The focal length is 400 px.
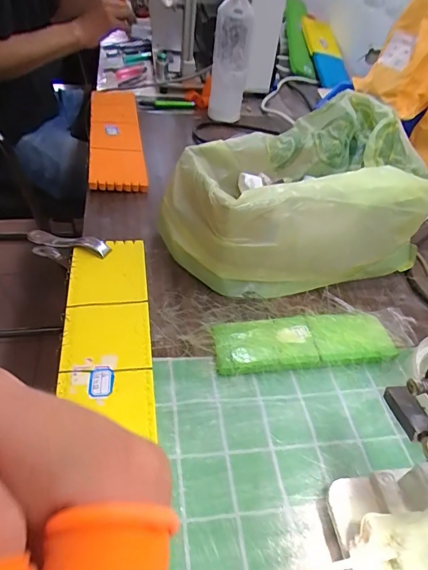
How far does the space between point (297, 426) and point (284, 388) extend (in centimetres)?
3.9

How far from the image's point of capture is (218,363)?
0.374 m

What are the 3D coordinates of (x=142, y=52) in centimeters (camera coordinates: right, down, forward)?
(-19.1, -61.3, 110.6)

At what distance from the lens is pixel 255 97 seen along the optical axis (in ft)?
2.902

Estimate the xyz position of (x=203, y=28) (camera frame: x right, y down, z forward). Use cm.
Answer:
(-2.2, -54.4, 89.7)

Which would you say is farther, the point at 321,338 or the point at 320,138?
the point at 320,138

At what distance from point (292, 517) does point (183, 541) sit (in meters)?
0.081

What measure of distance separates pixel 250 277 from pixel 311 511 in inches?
9.27

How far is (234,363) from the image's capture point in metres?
0.363

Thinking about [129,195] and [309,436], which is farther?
[129,195]

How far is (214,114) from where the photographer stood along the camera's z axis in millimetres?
800

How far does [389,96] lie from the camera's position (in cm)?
68.1

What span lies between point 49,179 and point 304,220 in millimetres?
730

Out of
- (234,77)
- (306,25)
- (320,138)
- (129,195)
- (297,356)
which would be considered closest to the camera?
(297,356)

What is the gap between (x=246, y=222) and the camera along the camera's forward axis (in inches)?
15.60

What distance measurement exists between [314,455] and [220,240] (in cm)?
21.7

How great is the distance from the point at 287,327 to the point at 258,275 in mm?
68

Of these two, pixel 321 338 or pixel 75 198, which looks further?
pixel 75 198

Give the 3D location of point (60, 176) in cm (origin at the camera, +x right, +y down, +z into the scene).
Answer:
(-35.5, -24.8, 94.2)

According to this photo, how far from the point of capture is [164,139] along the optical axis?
83.9 centimetres

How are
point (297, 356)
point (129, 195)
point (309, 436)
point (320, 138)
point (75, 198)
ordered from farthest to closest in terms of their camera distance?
1. point (75, 198)
2. point (129, 195)
3. point (320, 138)
4. point (297, 356)
5. point (309, 436)

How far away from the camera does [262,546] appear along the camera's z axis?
268 millimetres

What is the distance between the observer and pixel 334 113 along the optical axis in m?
0.536
